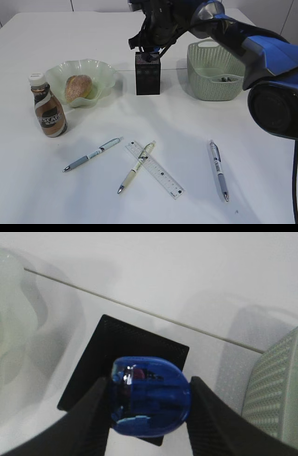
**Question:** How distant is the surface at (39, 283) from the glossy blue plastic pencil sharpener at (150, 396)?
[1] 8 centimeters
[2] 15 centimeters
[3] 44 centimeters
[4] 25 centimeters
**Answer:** [4]

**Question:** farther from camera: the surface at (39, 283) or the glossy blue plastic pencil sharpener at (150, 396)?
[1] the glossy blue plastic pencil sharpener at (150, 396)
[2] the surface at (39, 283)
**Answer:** [2]

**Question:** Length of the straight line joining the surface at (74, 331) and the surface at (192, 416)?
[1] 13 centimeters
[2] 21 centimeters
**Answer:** [2]

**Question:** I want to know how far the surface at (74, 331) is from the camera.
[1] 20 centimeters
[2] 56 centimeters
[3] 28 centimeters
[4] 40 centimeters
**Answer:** [3]

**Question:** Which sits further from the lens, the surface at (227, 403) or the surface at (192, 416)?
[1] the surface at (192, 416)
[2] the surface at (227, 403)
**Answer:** [2]

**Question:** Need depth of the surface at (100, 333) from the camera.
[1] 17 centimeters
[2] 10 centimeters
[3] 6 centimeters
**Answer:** [1]

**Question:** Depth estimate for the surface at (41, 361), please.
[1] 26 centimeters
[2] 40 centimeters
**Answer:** [1]

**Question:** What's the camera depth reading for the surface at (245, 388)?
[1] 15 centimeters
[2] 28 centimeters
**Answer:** [2]

